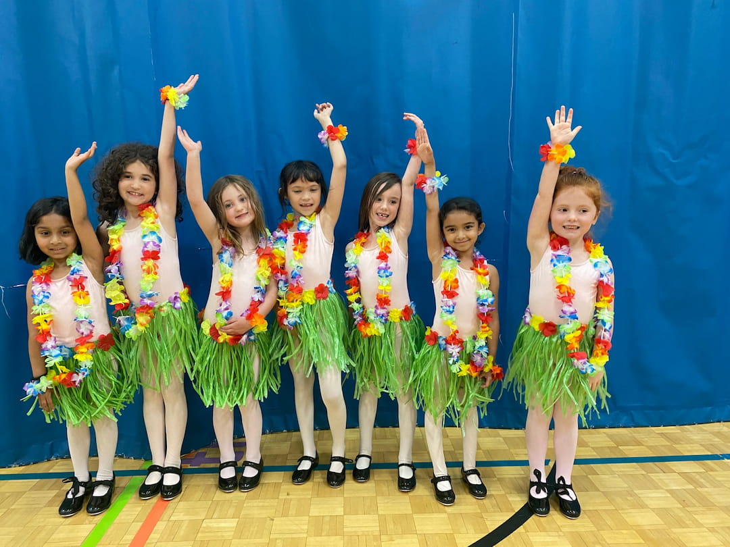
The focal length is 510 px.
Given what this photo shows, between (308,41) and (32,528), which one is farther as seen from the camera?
(308,41)

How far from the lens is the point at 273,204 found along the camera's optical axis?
2.45m

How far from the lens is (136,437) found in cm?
240

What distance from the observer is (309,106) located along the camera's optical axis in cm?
241

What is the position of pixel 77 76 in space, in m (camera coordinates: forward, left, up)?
(2.24, 1.26, 0.86)

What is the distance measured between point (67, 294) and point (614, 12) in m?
2.61

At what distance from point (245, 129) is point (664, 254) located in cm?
211

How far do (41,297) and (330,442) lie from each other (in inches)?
56.0

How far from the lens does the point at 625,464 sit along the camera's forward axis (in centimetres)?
229

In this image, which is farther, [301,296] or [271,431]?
[271,431]

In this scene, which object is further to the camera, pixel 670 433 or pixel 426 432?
pixel 670 433

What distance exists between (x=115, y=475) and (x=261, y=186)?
1463mm

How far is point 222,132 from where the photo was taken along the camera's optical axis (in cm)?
238

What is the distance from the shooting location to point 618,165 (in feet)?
7.93

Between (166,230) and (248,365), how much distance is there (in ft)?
2.08

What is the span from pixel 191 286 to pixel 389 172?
1.10 m

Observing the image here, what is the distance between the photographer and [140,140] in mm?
2277

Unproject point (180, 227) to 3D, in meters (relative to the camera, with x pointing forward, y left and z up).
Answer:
(2.40, 0.87, 0.22)

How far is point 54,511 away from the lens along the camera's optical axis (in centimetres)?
205

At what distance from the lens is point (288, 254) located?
2096mm

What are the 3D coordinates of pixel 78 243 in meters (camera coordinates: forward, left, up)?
(2.04, 1.14, 0.12)
